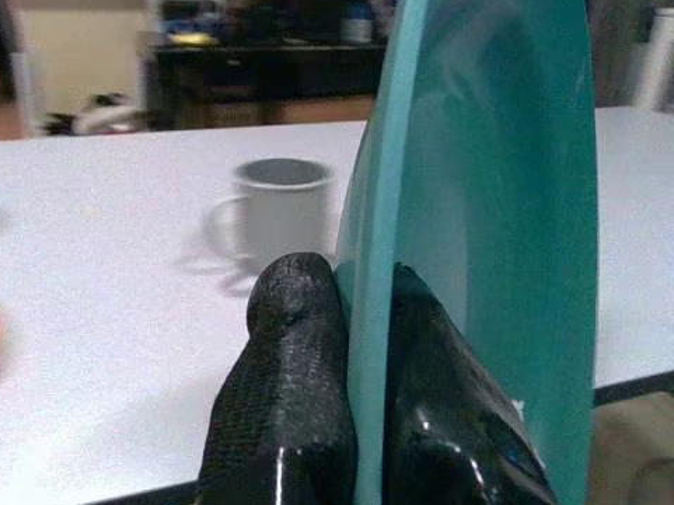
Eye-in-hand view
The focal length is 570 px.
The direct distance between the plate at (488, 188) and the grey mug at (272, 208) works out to 286 mm.
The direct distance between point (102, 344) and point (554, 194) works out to 307 mm.
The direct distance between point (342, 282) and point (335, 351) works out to 16 mm.
